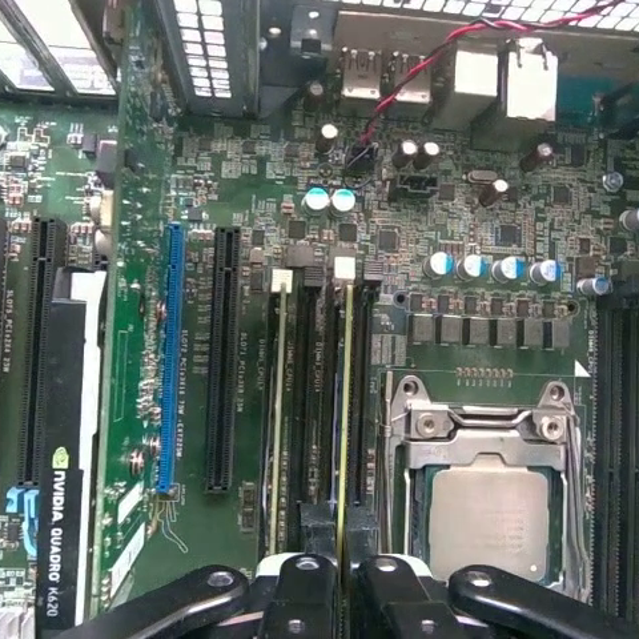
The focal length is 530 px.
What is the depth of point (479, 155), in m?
0.198
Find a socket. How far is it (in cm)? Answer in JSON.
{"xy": [490, 511], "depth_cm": 18.6}
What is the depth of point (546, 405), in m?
0.195
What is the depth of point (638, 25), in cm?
16.2
